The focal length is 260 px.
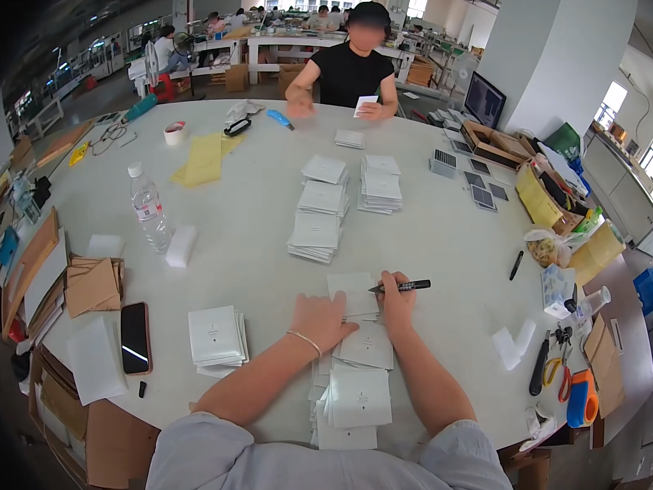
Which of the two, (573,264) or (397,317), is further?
(573,264)

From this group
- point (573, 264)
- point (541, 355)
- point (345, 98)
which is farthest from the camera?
point (345, 98)

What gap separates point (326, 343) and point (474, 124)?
114.7cm

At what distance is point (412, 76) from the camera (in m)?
2.615

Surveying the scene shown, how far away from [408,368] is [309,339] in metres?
0.180

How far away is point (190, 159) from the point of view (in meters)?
0.722

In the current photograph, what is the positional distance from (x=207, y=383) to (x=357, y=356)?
29.9 cm

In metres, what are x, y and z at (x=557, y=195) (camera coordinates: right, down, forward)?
(0.740, -0.165, 0.560)

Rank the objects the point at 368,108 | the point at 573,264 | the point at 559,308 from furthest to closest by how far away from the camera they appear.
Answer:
the point at 368,108
the point at 573,264
the point at 559,308

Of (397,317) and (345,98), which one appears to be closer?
(397,317)

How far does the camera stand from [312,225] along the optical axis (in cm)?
54.7

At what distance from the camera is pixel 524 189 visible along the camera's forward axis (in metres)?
0.712

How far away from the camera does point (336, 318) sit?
1.269ft

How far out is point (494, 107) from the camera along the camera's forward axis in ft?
3.401

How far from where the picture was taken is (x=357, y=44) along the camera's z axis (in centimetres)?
81.4

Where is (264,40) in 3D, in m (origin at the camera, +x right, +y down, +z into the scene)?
(-0.875, -2.561, 2.386)

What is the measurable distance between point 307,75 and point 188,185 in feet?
2.249

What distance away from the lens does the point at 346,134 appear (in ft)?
2.728

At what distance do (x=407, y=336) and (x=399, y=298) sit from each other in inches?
2.63

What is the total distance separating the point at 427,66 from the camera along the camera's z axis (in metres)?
2.684

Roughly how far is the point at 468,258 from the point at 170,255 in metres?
0.712

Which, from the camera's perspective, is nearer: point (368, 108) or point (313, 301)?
point (313, 301)

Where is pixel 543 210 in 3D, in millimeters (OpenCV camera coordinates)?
(722, -121, 621)
